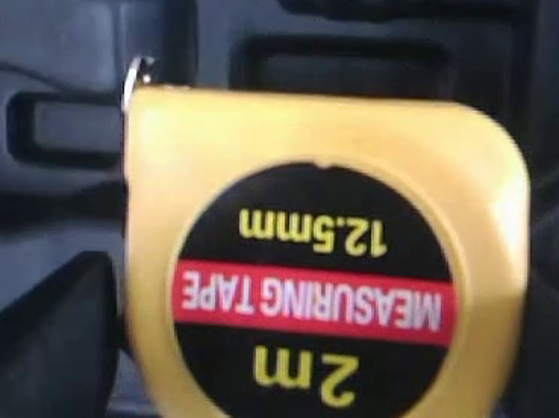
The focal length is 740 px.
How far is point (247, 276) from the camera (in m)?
0.105
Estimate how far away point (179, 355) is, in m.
0.107
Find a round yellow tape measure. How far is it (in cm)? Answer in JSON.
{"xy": [327, 249], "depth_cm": 10.4}
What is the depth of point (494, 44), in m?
0.132
